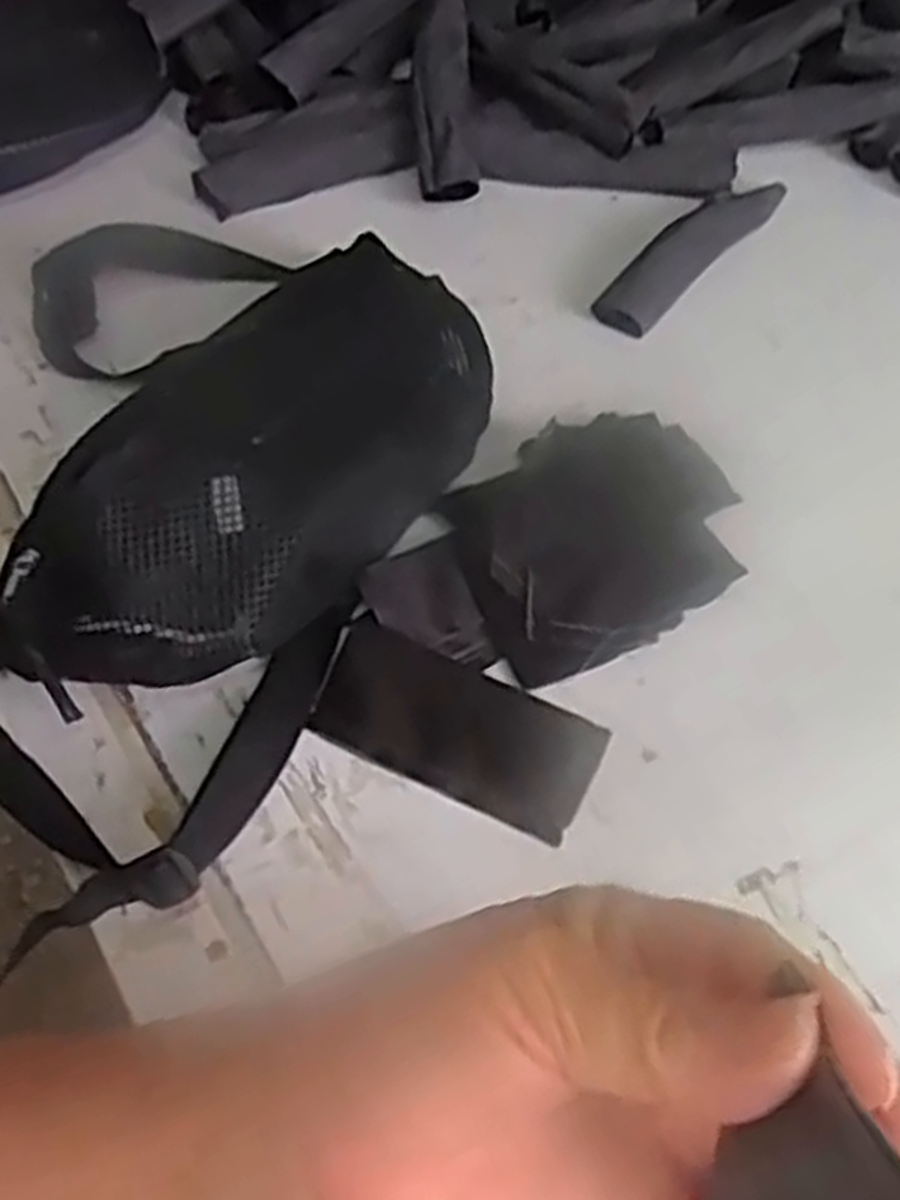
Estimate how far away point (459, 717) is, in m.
0.473
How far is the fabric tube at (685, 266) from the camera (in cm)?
61.9
